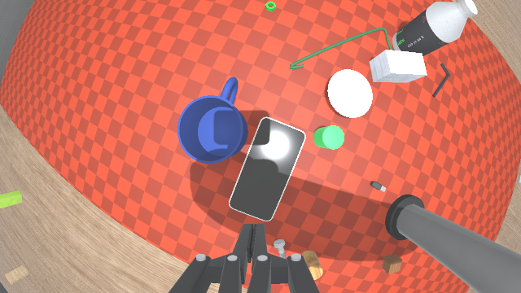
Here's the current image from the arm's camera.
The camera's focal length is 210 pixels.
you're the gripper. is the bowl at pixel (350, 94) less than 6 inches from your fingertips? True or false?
false
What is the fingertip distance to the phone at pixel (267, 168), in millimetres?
Distance is 195 millimetres.
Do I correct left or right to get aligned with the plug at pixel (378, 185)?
Right, judging by the image.
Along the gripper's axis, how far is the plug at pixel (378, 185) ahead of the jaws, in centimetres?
Roughly 19.2 centimetres.
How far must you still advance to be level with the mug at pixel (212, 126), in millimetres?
197 millimetres along the approach axis.
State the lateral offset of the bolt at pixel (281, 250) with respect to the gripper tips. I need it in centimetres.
Something like 3.4 centimetres to the right.
